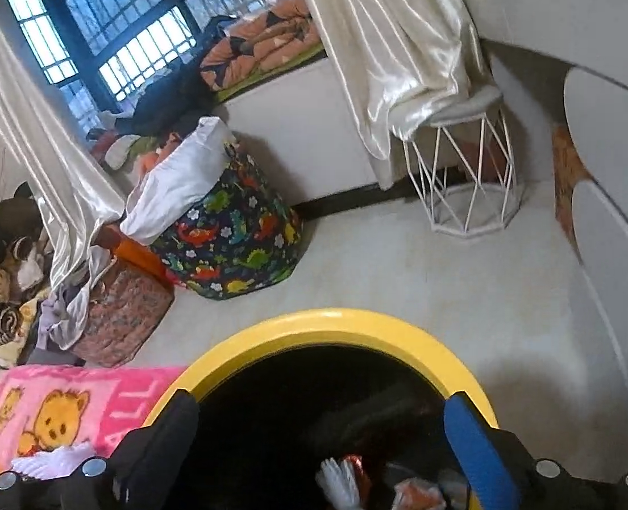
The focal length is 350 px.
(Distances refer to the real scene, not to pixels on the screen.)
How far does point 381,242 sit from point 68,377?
41.56 inches

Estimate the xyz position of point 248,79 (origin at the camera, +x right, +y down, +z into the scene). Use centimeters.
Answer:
(-25.2, -68.6, 121.0)

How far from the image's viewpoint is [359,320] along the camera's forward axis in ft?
0.842

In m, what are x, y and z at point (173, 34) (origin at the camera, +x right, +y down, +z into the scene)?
(-0.889, -1.453, 1.783)

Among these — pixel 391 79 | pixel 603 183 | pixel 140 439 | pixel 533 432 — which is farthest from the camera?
pixel 391 79

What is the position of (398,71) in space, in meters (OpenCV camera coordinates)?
(0.266, -0.604, 1.000)

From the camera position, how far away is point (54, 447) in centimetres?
32.6

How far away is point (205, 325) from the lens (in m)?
1.298

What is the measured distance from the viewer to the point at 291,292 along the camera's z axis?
123.5 cm

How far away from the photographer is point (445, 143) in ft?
3.333

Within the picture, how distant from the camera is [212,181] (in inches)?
42.13

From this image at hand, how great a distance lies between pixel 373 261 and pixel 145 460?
1136 mm

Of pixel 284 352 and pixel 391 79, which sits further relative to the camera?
pixel 391 79

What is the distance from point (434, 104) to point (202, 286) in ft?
3.393

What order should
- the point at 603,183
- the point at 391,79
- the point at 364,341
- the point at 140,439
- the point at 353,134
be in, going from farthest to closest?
the point at 353,134, the point at 391,79, the point at 603,183, the point at 364,341, the point at 140,439

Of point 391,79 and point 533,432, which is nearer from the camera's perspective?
point 533,432

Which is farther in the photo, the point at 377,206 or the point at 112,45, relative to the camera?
the point at 112,45

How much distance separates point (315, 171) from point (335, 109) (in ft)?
0.957

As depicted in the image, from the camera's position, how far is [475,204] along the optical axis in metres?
1.133

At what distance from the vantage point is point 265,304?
124.3cm

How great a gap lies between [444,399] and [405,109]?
94.5cm

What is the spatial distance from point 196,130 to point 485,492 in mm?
1278

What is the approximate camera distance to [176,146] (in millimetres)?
1163
